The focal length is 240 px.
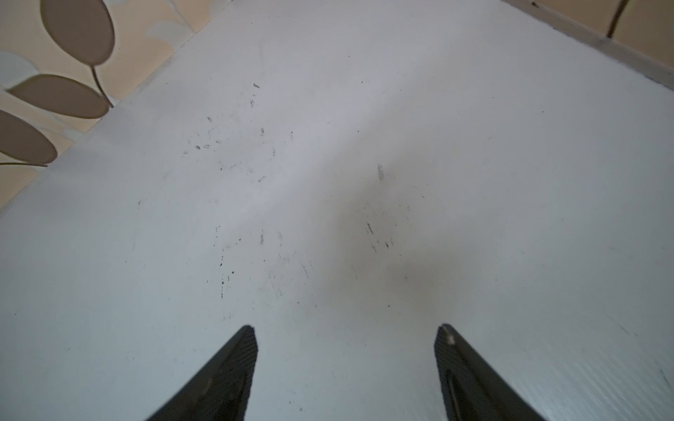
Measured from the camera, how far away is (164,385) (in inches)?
7.95

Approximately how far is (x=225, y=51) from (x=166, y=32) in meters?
0.129

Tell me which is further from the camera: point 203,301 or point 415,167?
point 203,301

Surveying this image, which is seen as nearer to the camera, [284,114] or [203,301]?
[203,301]

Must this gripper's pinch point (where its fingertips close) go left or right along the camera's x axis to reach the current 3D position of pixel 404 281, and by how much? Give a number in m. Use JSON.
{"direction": "right", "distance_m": 0.044}

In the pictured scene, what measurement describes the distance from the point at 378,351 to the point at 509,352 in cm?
7.7

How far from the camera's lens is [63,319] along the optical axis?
27.2 cm

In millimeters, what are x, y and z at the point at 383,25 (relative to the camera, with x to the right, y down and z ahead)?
(45, -186, 260)

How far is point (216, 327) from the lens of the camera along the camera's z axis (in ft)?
0.670

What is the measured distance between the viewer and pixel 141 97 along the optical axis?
0.391 m

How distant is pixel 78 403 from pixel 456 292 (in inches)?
13.96

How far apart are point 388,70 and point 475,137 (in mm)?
109

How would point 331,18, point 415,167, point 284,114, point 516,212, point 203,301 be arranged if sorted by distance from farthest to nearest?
point 331,18 > point 284,114 > point 203,301 > point 415,167 > point 516,212

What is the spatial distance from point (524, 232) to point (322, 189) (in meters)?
0.153

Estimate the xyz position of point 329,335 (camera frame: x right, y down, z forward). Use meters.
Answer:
(-0.010, 0.088, 0.172)

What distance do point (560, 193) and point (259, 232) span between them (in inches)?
9.19

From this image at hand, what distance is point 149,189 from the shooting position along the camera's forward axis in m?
0.300

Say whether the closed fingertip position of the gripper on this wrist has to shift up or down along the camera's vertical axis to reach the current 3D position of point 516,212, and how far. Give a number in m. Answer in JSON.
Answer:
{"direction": "up", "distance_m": 0.047}

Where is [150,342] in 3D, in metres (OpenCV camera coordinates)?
(-0.181, 0.119, 0.221)

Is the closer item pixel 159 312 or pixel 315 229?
pixel 315 229

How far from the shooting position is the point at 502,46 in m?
0.205

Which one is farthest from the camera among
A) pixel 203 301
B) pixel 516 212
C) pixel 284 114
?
pixel 284 114

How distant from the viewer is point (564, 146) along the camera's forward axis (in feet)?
0.537

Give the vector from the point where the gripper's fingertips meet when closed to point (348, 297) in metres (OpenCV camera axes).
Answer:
(0.004, 0.013, 0.081)

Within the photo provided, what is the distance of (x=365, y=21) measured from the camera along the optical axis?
271 millimetres

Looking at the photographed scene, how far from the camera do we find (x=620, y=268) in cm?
13.4

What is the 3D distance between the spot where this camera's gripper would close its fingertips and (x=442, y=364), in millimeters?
45
